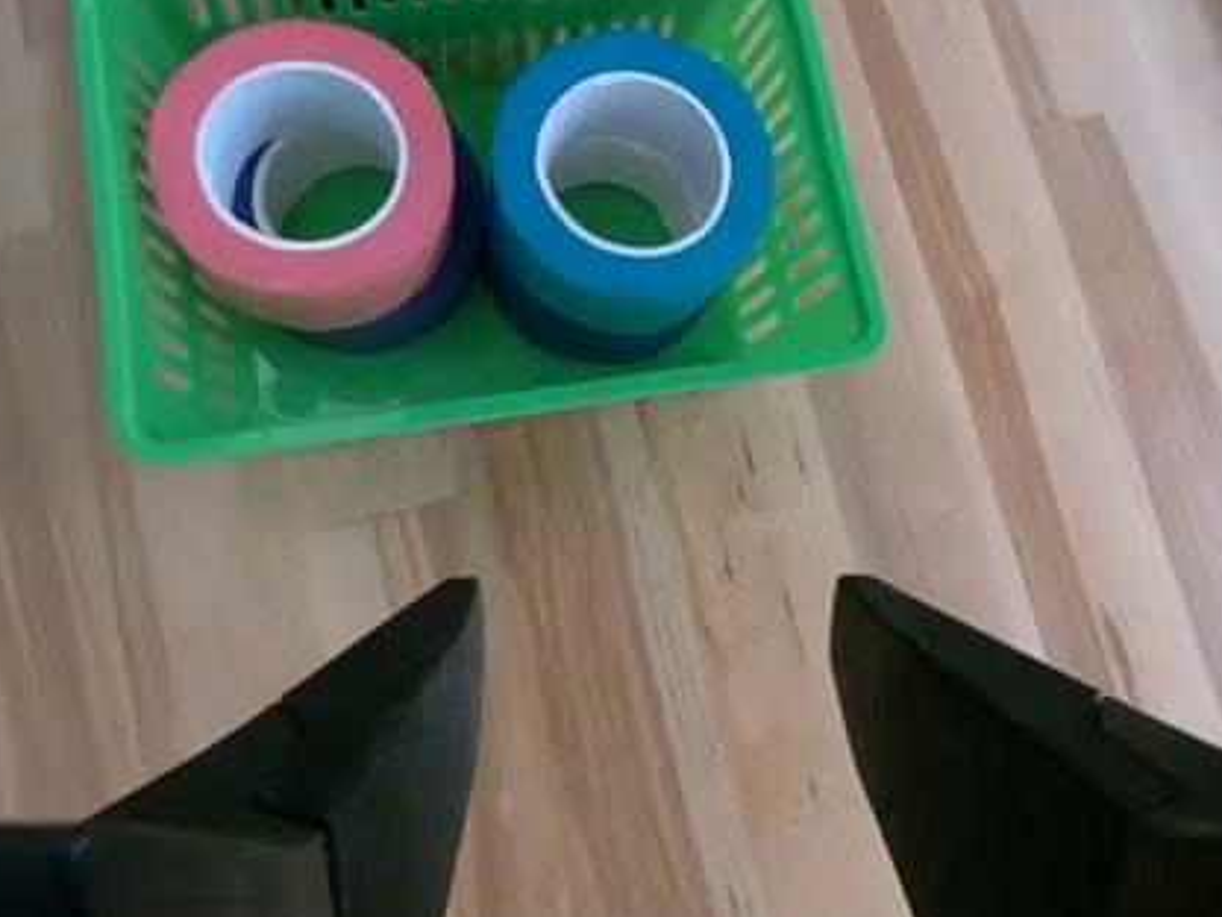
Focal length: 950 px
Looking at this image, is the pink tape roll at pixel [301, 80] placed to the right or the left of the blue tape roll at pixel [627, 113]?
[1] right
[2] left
[2]
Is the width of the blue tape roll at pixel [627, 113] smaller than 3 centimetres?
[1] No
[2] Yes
[1]
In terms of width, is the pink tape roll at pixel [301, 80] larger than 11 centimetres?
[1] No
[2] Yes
[1]
